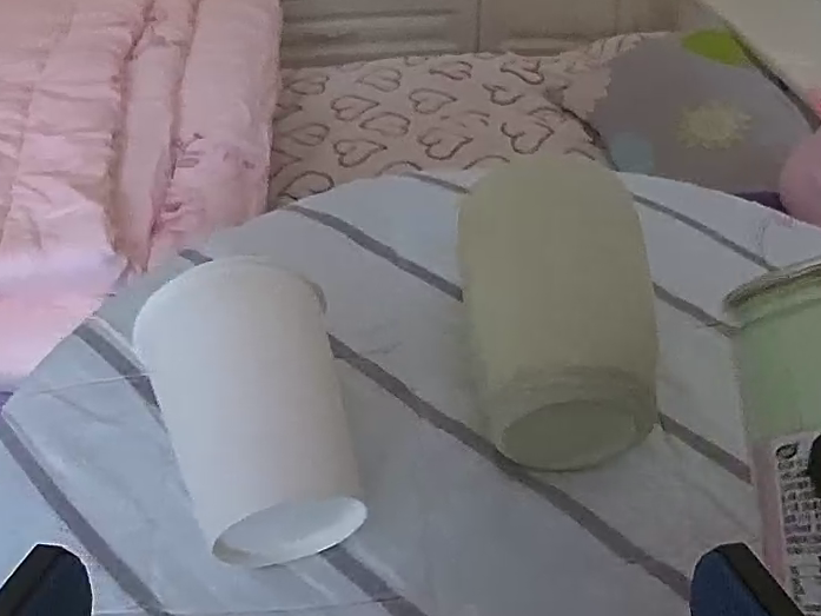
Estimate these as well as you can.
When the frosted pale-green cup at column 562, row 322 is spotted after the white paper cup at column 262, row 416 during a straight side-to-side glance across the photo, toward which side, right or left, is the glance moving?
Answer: right
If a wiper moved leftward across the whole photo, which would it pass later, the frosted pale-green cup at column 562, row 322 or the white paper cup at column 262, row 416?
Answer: the white paper cup
